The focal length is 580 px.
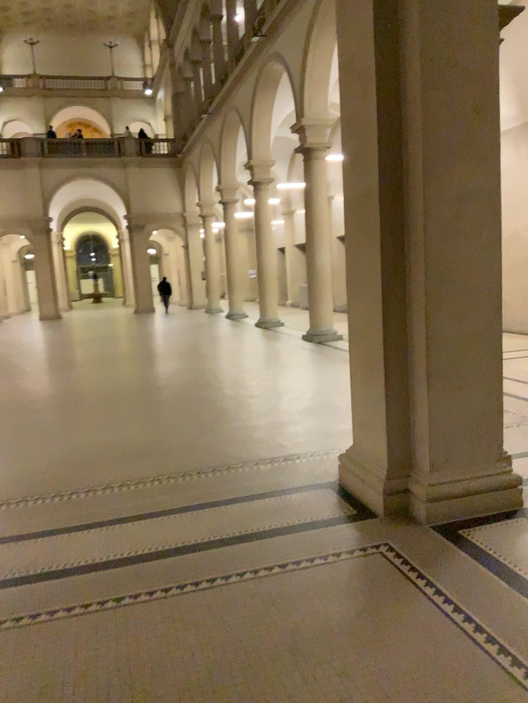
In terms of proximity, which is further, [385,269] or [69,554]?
[385,269]

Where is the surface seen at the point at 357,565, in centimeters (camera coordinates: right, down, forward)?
(51, 120, 315)

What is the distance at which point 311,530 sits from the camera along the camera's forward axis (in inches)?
143

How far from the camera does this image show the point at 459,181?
3527 mm

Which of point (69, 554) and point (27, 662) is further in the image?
point (69, 554)

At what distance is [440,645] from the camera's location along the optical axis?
2447 millimetres

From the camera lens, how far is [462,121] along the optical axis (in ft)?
11.4

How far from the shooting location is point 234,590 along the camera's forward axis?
2973mm

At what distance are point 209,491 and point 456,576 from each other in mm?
1937

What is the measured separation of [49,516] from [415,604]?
256cm

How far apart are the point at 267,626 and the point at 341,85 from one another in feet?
10.5

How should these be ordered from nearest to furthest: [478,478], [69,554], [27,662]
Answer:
1. [27,662]
2. [69,554]
3. [478,478]

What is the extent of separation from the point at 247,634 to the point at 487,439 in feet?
6.69

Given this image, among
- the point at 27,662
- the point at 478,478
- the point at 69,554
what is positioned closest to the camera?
the point at 27,662

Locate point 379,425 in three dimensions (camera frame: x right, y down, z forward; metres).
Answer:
(0.77, 0.54, 3.86)

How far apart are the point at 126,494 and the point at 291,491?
1239 millimetres

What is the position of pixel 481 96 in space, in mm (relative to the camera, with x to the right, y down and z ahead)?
(1305, -1481, 3490)

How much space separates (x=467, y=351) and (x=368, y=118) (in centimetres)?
161

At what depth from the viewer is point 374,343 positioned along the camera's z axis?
3.91 m

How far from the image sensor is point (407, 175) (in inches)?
142

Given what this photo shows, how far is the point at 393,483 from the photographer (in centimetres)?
382

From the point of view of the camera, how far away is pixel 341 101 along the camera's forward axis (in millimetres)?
3809
